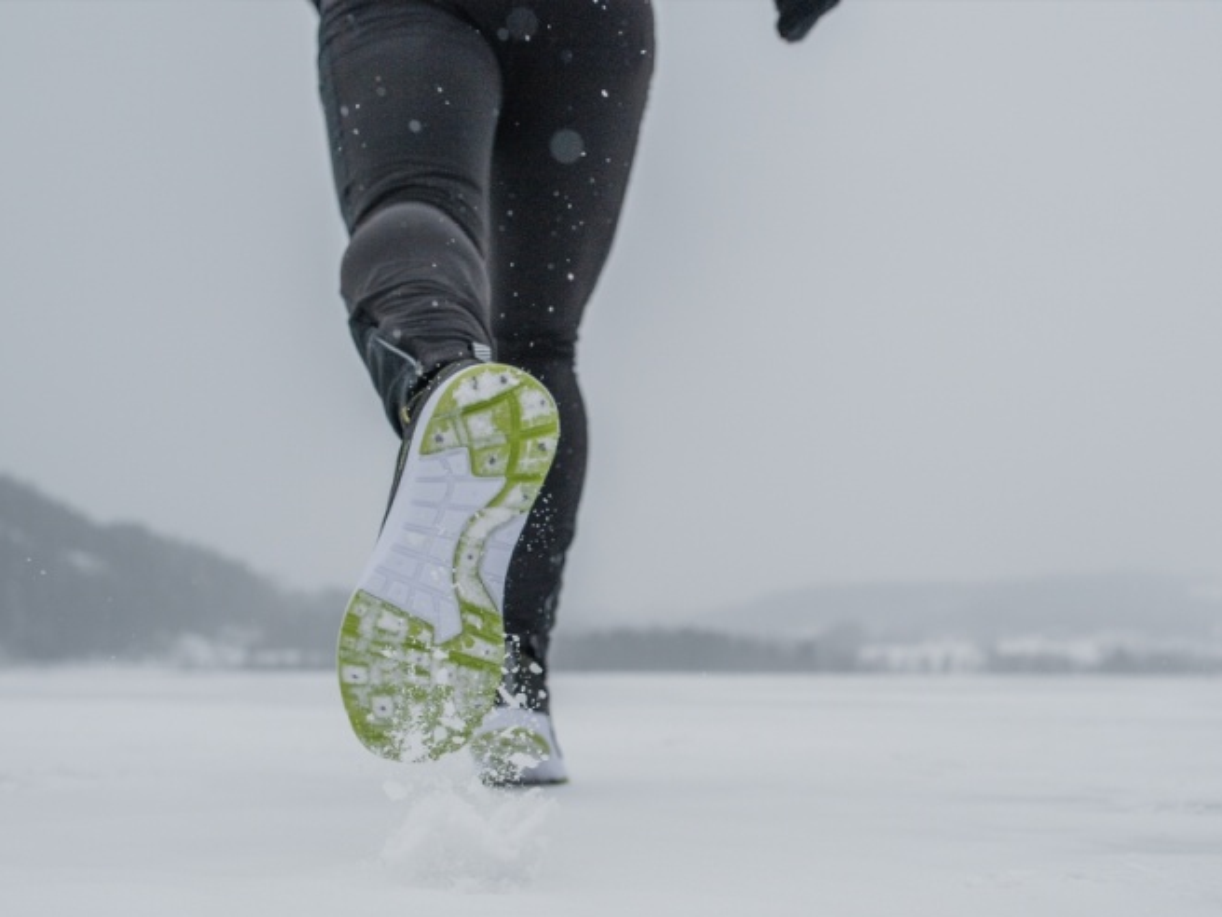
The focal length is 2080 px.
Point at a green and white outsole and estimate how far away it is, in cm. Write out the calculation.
Pixel: (446, 565)
Edge pixels: (390, 759), (505, 368)
Span in the image = sqrt((505 - 390)^2 + (759 - 368)^2) = 408 px
Actual span ≈ 26.5 cm
Depth = focal length * actual span / span in the image = 2080 * 26.5 / 408 = 135.1 cm
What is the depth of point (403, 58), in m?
1.566
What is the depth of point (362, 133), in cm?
157.0
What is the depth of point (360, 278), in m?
1.496
